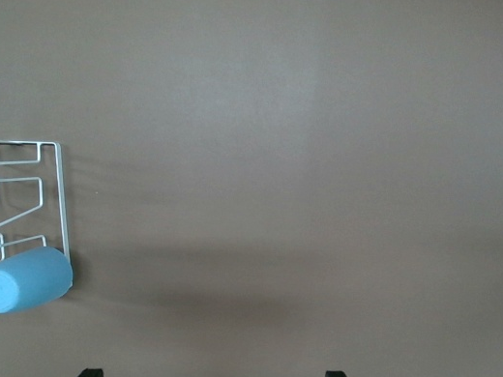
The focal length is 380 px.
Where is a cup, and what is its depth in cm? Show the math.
Position in the image: (25, 279)
Edge pixels: (15, 255), (32, 306)
Apparent size = sqrt((32 - 15)^2 + (306 - 255)^2) = 54 px
True size: about 6.9 cm
Distance = focal length * true size / apparent size = 380 * 6.9 / 54 = 48.6 cm
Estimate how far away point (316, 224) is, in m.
0.60
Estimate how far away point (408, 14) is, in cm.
53.6
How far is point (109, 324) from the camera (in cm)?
62.8
